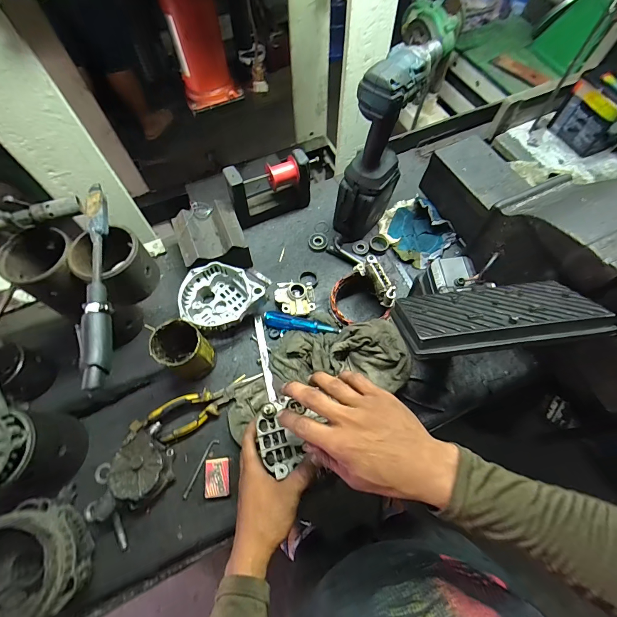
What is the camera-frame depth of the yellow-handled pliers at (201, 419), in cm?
55.4
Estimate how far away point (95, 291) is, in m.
0.390
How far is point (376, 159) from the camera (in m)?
0.541
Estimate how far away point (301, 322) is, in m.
0.587
